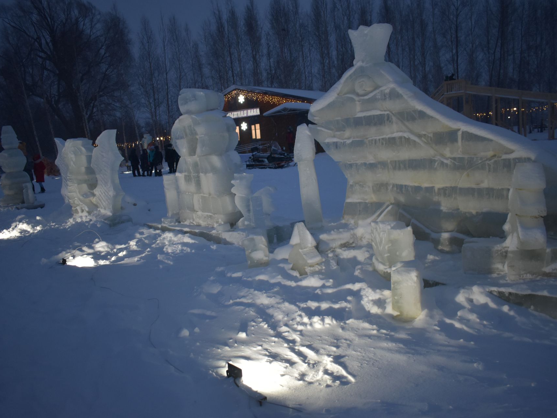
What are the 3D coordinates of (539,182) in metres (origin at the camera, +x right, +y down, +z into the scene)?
(2.27, -0.23, 3.50)

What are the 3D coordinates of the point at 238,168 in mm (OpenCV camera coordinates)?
(-709, -712, 7047)

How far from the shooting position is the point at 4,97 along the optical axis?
29.9 meters

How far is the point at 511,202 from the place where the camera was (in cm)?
382

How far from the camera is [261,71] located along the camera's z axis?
32173 millimetres

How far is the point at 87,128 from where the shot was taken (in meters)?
24.4

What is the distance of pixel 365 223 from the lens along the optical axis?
5561 millimetres

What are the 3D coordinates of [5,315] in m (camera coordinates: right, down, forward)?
(-2.67, 1.05, 3.88)

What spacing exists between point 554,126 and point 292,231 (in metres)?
16.3

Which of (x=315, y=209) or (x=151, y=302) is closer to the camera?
(x=151, y=302)

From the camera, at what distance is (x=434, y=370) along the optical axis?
2.87 metres

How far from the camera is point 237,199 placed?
20.9ft

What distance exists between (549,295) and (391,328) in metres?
1.31

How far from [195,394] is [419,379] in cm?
156

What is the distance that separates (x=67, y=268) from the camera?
5717 millimetres

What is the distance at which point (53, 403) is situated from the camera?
2.65 metres

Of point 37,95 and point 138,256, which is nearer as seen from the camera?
point 138,256

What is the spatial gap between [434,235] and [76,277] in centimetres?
467

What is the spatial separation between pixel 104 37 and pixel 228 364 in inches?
1165

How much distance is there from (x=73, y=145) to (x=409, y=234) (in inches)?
337

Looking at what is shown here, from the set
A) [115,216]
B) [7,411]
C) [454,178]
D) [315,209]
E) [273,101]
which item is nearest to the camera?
[7,411]

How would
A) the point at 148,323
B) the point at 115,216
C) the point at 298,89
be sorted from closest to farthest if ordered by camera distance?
the point at 148,323, the point at 115,216, the point at 298,89

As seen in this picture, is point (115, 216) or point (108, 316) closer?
point (108, 316)
